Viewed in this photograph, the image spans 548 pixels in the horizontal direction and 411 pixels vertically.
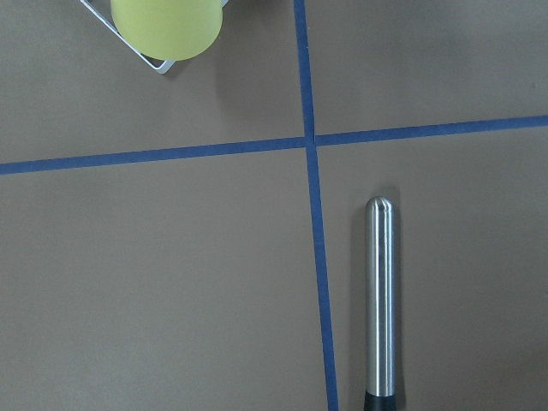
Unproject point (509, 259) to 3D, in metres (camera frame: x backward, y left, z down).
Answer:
(-0.363, -0.214, 0.047)

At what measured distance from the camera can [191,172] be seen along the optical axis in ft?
1.19

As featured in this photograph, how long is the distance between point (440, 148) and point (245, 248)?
7.81 inches

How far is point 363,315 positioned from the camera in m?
0.36

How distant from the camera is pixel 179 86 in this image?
0.36 meters

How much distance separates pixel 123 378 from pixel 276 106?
0.944 feet

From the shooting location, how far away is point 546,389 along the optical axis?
0.37 m

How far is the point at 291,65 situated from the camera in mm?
357

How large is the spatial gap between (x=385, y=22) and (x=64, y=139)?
30.8 centimetres

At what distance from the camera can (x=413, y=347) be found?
0.37 metres

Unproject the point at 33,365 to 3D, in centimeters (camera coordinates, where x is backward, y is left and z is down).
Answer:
(-37.0, 22.5, 14.7)

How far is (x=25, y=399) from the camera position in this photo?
1.219 ft

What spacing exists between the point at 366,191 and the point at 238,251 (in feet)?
0.42

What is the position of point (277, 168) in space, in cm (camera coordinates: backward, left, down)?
(-36.1, -0.3, -3.6)

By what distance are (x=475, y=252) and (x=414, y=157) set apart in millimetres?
103

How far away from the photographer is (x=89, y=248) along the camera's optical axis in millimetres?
365

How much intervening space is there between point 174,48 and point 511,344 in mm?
381

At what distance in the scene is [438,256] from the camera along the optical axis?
363mm
